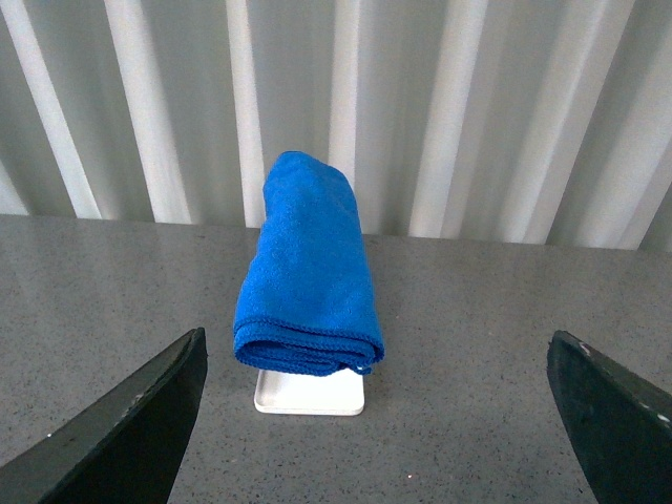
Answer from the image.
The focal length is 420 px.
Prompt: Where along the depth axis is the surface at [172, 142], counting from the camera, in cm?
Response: The depth is 62.6 centimetres.

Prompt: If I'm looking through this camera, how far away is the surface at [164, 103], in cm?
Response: Roughly 59.3 centimetres.

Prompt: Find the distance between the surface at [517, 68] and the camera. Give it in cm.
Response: Approximately 58.2 centimetres.

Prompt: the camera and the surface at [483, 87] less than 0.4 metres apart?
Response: No.

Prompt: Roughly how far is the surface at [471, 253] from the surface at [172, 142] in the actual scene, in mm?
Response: Around 500 millimetres.

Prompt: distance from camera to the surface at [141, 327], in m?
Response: It's 0.487 metres away.

